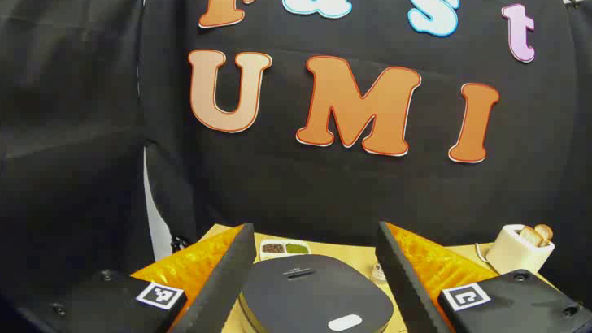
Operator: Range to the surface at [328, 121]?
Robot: approx. 30.1 inches
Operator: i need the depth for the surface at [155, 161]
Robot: approx. 37.6 inches
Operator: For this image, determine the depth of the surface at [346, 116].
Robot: approx. 29.6 inches
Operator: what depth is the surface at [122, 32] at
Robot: approx. 27.1 inches
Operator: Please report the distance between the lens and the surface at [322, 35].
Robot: approx. 27.6 inches
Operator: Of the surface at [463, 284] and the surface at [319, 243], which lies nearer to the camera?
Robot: the surface at [463, 284]
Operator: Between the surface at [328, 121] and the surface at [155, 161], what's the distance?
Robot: approx. 28.0 inches
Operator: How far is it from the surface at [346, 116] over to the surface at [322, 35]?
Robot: approx. 11.8 inches
